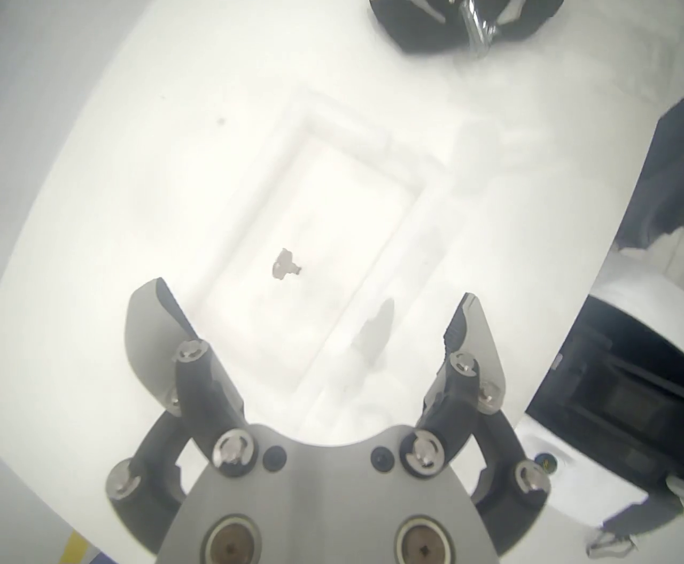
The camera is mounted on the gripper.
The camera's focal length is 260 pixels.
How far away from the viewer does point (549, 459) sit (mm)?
It's roughly 490 millimetres from the lens.
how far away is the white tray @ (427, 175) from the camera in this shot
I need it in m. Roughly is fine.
0.25 metres, roughly.
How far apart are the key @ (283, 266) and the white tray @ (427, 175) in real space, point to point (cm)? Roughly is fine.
I get 17 centimetres.
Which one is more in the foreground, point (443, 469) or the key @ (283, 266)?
Point (443, 469) is closer.
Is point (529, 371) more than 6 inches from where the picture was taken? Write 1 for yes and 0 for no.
1
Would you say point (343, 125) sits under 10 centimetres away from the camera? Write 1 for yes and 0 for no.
0
